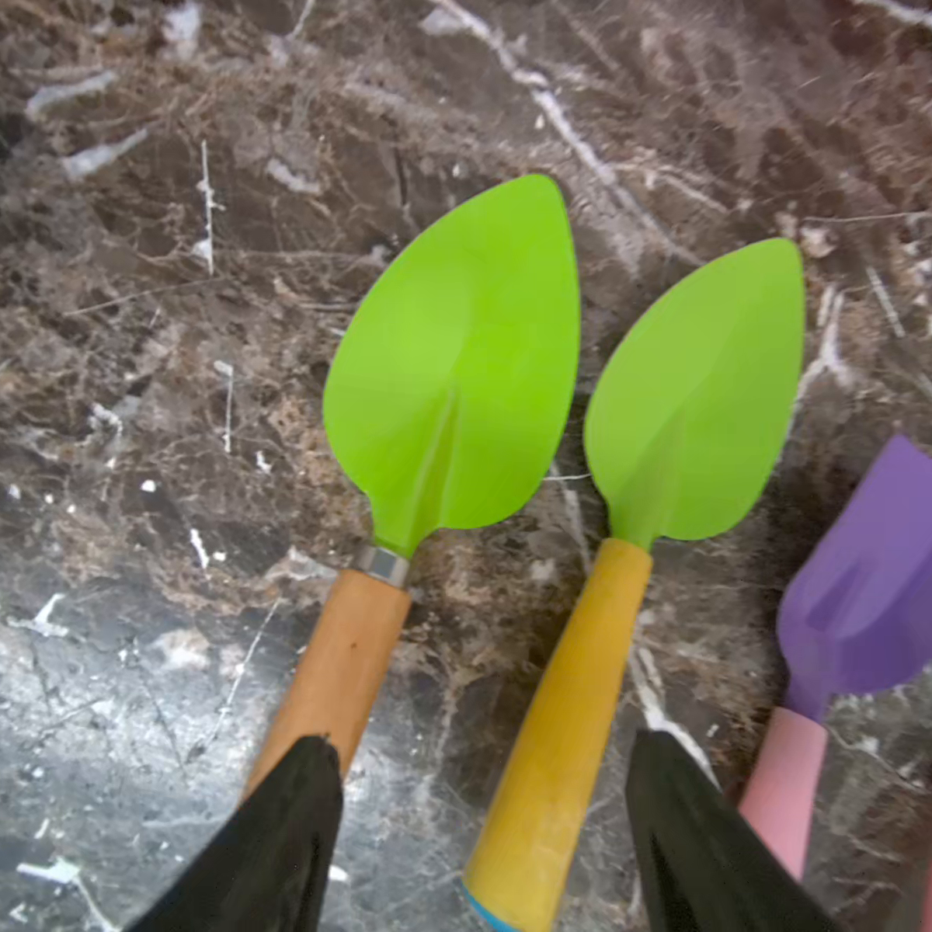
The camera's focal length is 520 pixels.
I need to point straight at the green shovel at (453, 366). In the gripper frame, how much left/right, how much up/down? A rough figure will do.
left 1 centimetre, up 4 centimetres
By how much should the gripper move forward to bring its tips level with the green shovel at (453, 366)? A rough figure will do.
9 centimetres
